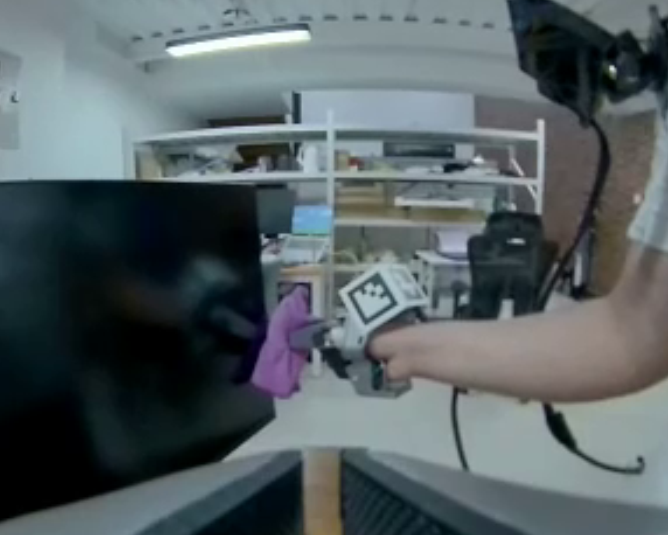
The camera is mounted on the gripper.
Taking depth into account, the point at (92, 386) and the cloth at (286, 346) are 1ft apart.
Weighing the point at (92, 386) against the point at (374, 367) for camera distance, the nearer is the point at (92, 386).
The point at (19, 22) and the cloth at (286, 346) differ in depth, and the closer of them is the cloth at (286, 346).
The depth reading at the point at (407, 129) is 9ft.
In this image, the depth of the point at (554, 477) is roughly 4ft.
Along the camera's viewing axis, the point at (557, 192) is 14ft out.
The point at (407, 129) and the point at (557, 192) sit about 9ft from each other.
